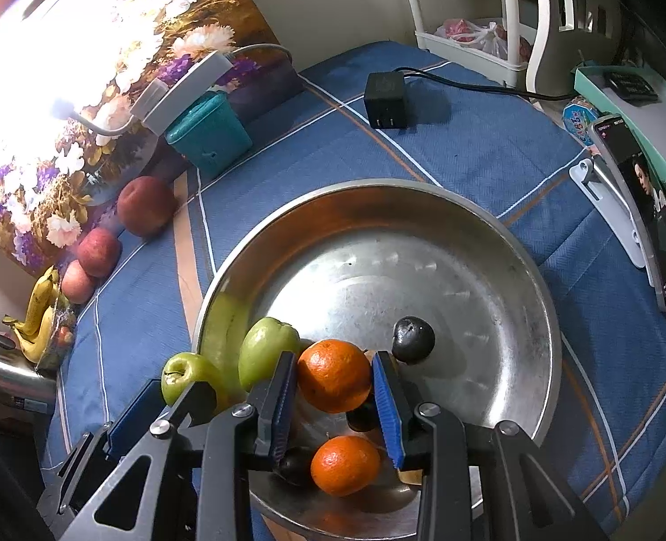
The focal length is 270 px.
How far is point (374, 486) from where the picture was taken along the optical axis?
0.421 feet

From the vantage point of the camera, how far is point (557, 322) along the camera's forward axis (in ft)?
0.357

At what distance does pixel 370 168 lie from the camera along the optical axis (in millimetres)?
230

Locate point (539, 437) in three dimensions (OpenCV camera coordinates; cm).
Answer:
(10.6, 8.2, 8.8)

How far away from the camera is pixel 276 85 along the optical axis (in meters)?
0.311

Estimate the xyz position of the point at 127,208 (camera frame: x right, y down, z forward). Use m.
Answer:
(-0.244, -0.079, 0.252)

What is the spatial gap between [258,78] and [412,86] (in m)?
0.200

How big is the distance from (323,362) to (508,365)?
112 mm

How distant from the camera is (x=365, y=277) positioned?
0.628 ft

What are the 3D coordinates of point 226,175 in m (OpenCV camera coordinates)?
(-0.125, -0.114, 0.292)

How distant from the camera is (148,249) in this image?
291 millimetres

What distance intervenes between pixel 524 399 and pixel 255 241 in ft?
0.672

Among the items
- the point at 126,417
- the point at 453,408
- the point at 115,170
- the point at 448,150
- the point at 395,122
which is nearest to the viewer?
the point at 126,417

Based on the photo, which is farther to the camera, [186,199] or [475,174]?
[186,199]

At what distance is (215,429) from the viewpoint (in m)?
0.066

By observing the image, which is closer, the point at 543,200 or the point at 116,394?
the point at 543,200

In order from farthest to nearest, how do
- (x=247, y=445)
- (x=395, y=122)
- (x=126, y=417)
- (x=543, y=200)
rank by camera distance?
1. (x=395, y=122)
2. (x=543, y=200)
3. (x=126, y=417)
4. (x=247, y=445)

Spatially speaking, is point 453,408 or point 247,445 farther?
point 453,408

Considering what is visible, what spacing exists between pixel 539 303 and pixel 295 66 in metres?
0.468

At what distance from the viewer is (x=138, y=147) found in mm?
281

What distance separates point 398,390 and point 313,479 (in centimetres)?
10.0

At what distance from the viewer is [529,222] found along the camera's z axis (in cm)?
16.7

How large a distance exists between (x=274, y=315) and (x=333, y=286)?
50 mm
